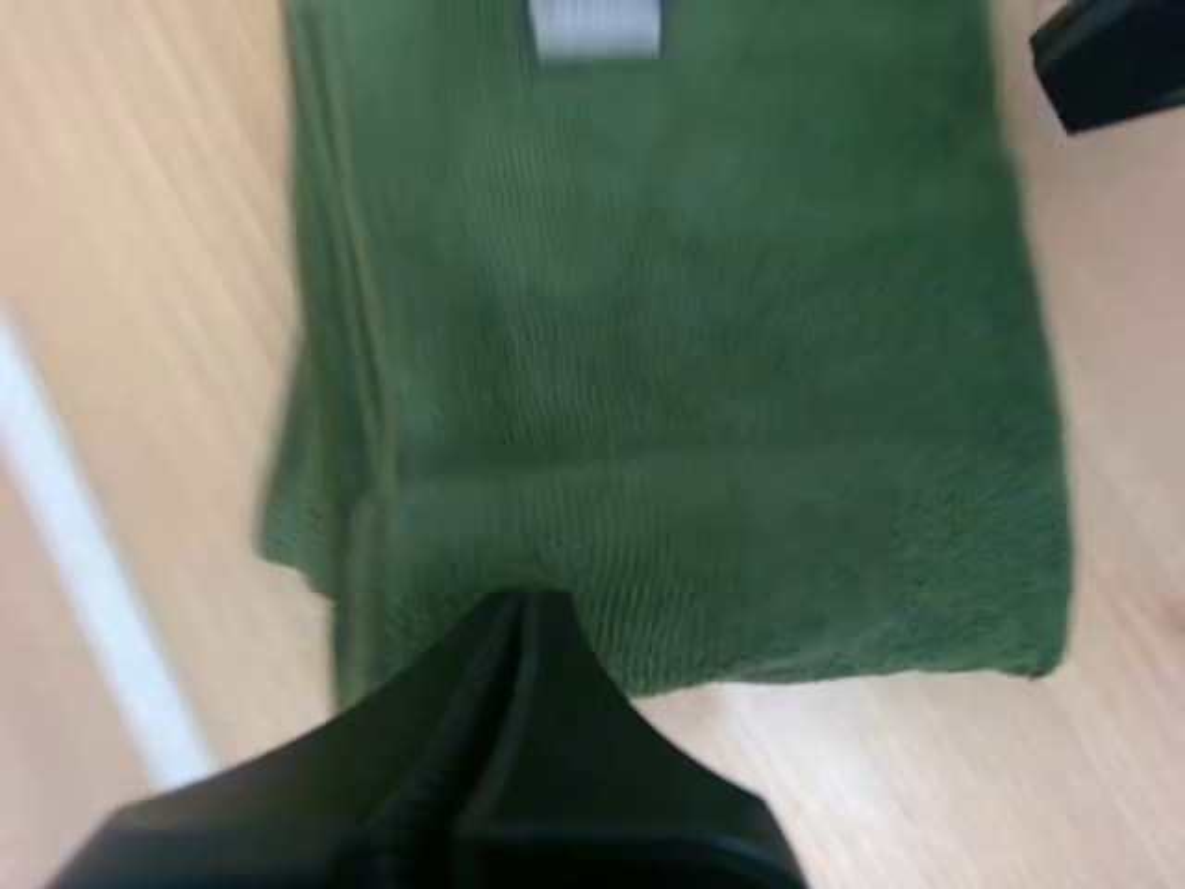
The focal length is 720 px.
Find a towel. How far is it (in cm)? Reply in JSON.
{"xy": [686, 369], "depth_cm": 18.7}
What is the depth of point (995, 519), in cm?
18.3
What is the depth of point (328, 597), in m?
0.179
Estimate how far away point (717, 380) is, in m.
0.188
